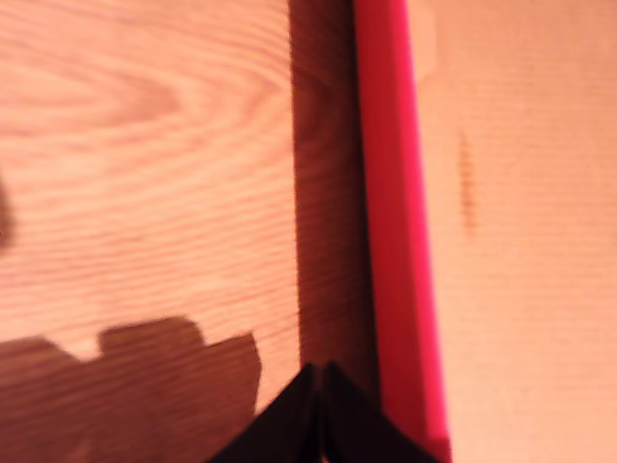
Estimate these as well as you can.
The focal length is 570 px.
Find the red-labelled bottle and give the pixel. Not found
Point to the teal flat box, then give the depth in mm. Teal flat box not found
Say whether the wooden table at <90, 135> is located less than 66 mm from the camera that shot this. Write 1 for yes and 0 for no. 0
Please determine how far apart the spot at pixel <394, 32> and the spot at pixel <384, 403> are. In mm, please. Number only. 98
